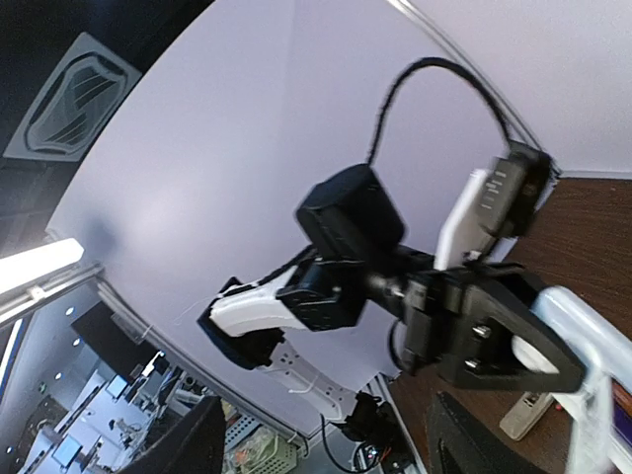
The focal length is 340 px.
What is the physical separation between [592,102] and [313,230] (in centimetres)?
64.7

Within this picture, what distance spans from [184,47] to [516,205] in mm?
780

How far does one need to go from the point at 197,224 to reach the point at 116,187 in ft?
0.759

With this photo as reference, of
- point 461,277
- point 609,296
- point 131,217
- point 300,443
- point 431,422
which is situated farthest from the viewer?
point 300,443

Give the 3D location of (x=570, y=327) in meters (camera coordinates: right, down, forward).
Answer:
(0.125, 0.046, 0.131)

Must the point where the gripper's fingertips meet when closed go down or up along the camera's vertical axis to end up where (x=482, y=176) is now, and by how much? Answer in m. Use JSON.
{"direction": "up", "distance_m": 0.088}

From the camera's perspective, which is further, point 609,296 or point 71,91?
point 71,91

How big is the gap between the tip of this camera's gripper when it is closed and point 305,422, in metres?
0.859

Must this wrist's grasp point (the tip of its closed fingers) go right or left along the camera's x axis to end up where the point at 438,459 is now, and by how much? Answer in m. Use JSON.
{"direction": "right", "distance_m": 0.033}

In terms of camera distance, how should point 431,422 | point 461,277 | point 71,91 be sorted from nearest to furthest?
point 431,422 → point 461,277 → point 71,91

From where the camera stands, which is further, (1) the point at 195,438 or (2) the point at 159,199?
(2) the point at 159,199

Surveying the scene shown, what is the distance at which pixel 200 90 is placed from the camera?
26.72 inches

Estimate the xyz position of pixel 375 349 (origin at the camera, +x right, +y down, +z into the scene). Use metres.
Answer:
(0.139, 0.289, 0.809)

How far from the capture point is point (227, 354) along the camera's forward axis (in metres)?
0.471

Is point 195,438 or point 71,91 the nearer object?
point 195,438

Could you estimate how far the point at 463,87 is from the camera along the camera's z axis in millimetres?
731

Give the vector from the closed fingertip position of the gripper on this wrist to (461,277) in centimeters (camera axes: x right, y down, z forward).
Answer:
(7.9, -3.0, 8.7)

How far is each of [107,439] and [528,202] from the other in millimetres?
4064

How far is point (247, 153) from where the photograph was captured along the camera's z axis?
71.1 centimetres

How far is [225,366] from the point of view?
77.7 centimetres

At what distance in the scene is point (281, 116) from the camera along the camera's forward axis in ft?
2.315

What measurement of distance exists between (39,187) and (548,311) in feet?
10.539

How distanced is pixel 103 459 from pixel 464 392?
11.641ft

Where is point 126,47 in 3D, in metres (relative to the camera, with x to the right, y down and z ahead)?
(-1.467, -1.415, 1.970)

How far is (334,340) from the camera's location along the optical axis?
79.5cm

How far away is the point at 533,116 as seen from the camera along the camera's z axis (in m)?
0.680

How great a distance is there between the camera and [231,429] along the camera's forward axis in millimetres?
823
